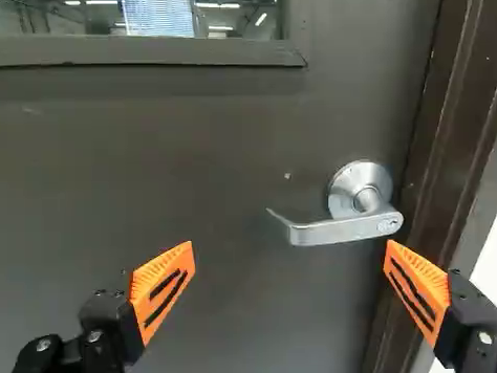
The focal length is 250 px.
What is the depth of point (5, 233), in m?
0.252
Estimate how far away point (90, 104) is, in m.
0.228
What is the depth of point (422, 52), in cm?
26.4
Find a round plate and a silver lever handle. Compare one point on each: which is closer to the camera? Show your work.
Round plate: pixel (358, 175), depth ~ 30.0 cm
Silver lever handle: pixel (367, 222), depth ~ 25.1 cm
Depths: 25.1 < 30.0
Answer: silver lever handle
